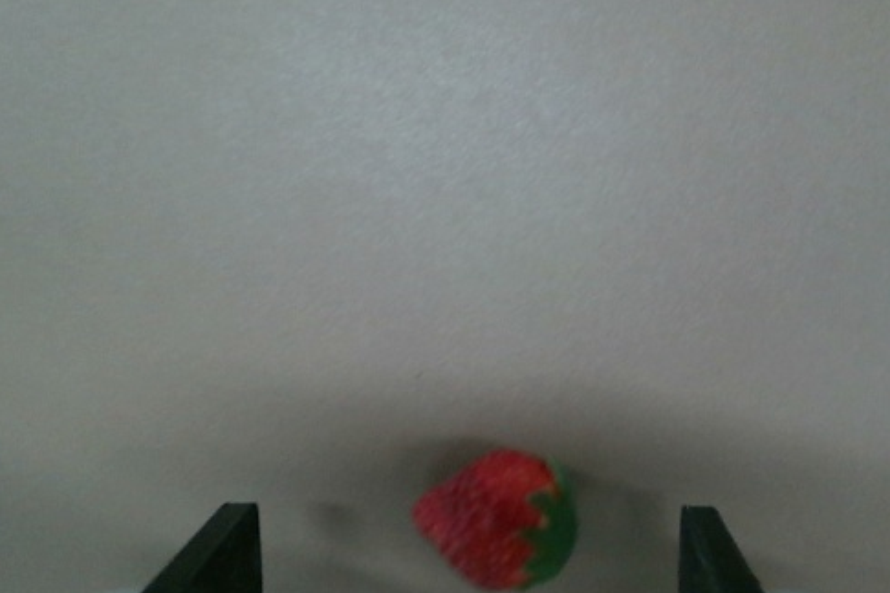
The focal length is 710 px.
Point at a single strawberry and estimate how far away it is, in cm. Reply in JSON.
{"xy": [497, 517], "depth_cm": 15.9}
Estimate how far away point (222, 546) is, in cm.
13.1
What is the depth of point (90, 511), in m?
0.18
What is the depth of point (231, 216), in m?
0.18
